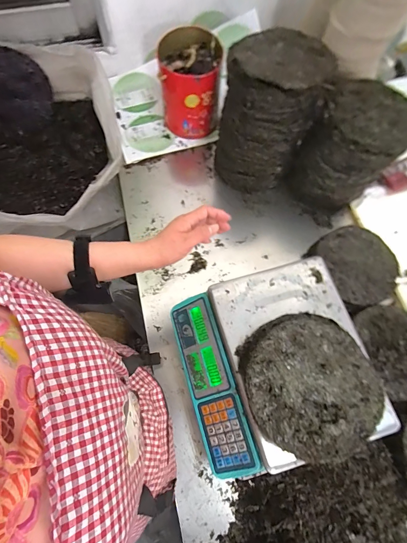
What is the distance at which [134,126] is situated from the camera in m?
0.907

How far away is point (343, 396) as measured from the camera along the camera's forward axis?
0.422 metres

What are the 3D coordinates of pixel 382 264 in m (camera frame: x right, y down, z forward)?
(0.408, -0.011, 0.690)

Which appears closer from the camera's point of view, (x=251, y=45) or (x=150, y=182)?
(x=251, y=45)

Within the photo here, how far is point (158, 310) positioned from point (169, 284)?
0.070 m

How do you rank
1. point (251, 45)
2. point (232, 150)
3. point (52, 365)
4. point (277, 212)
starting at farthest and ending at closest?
point (277, 212), point (232, 150), point (251, 45), point (52, 365)

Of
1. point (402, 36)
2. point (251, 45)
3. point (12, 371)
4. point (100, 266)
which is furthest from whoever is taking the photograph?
point (402, 36)

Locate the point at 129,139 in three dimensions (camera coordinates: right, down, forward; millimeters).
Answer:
(-205, -358, 881)

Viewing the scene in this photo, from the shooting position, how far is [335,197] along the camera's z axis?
0.740 meters

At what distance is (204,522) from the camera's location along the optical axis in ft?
1.733

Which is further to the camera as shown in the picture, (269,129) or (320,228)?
(320,228)

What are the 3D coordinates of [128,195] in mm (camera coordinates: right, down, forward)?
(-201, -196, 828)

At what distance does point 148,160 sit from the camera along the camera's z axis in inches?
34.35

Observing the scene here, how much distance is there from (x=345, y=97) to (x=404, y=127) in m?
0.126

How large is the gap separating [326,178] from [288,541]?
739 millimetres

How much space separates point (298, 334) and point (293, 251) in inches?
13.68

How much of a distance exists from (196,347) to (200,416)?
127 mm

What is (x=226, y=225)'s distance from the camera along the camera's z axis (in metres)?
0.500

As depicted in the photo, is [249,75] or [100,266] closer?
[100,266]

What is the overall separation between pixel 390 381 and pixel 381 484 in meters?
0.193

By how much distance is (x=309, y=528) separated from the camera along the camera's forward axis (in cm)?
50.0

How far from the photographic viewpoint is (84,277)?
1.377 ft

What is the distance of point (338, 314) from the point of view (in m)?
0.534
